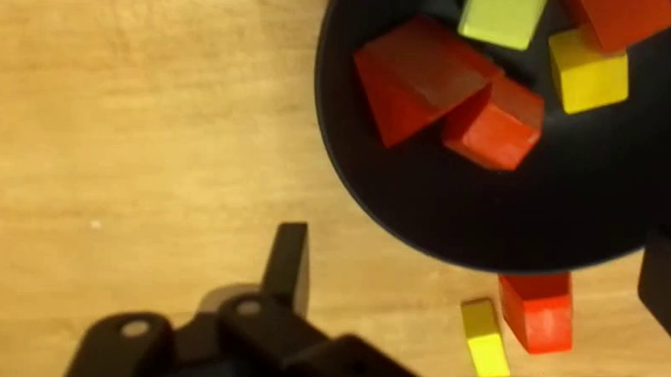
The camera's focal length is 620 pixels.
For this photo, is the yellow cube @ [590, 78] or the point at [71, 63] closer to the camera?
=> The yellow cube @ [590, 78].
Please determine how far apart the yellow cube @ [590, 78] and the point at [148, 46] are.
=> 18.9cm.
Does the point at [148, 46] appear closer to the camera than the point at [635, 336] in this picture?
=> Yes.
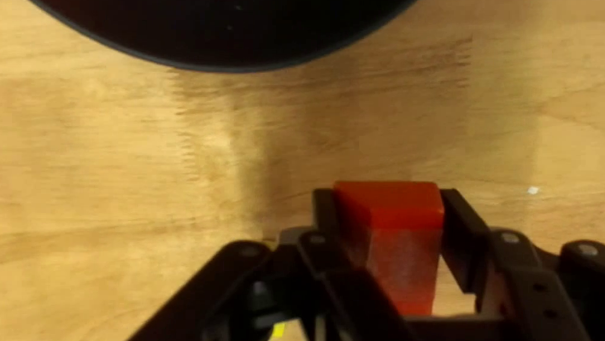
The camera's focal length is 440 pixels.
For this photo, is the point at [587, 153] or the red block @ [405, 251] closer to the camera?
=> The red block @ [405, 251].
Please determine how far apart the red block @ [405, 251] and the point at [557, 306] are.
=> 5.5cm.
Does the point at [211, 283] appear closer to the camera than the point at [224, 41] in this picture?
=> Yes.
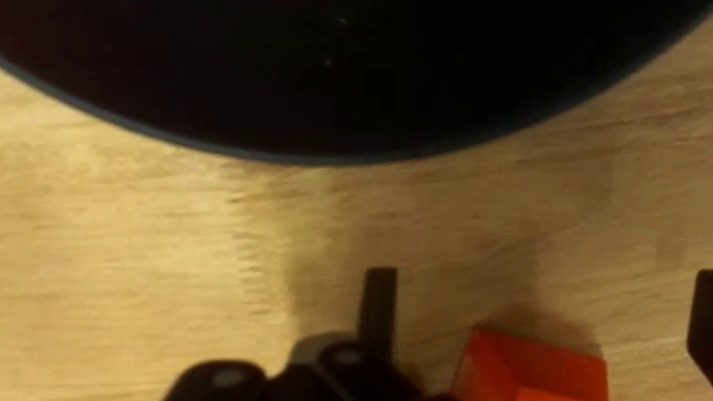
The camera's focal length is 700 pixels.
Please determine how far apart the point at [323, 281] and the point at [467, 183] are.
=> 4.7cm.
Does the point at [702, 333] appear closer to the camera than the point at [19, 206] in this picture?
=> Yes.
